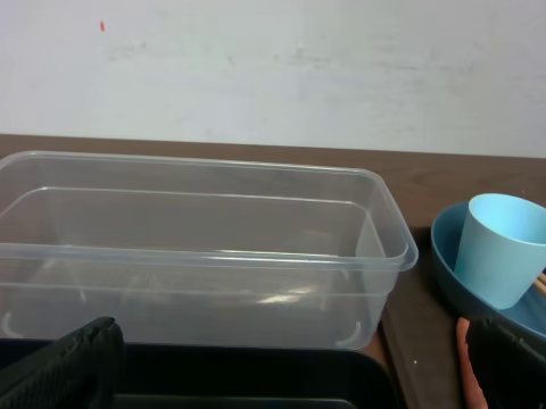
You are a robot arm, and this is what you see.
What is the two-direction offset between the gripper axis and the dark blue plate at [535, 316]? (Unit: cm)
21.4 cm to the right and 15.9 cm down.
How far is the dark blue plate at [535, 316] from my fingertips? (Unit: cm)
32.0 cm.
